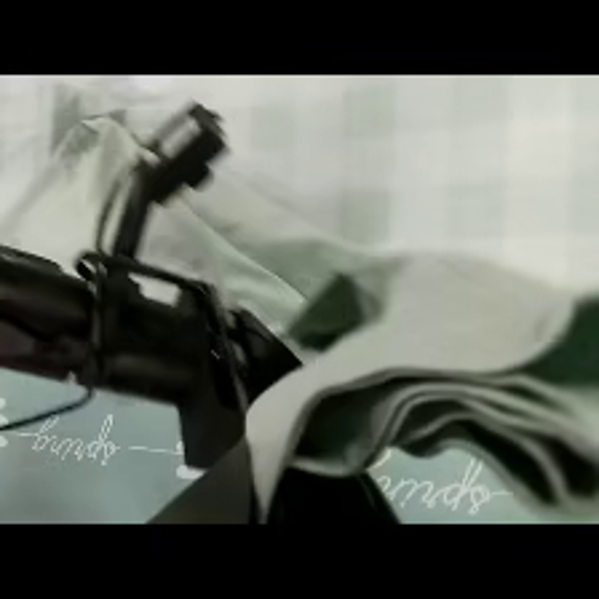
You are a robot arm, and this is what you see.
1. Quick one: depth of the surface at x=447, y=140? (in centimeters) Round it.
44 cm.
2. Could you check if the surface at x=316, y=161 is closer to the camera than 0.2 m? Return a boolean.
False
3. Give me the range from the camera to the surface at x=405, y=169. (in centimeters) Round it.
46 cm.
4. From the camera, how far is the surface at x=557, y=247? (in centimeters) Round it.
41 cm.
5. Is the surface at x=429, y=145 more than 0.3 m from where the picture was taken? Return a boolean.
True
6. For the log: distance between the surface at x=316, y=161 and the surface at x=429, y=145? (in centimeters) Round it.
9 cm.
